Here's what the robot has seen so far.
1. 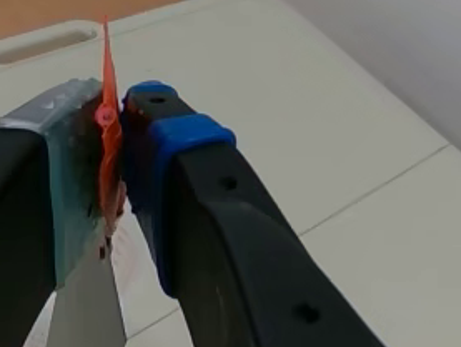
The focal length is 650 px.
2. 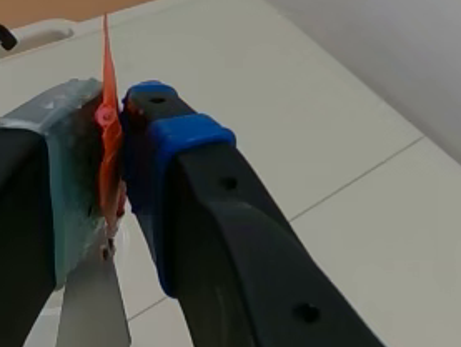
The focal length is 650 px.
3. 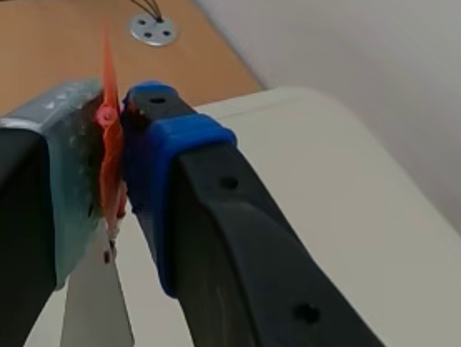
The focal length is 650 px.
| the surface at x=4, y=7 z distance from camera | 36.8 in |
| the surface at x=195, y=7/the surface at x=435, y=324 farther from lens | the surface at x=195, y=7 |
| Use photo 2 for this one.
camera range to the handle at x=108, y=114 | 4.7 in |
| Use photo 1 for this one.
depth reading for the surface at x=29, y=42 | 22.7 in |
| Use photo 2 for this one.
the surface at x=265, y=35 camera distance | 26.3 in |
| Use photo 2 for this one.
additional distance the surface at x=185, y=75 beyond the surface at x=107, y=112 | 18.9 in |
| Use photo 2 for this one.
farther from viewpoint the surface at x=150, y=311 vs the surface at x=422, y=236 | the surface at x=422, y=236 |
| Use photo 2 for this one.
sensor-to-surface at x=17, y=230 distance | 3.7 in |
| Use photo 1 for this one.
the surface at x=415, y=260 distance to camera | 20.8 in |
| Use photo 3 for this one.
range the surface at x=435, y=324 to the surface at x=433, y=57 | 12.1 in |
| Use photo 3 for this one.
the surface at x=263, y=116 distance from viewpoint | 23.6 in |
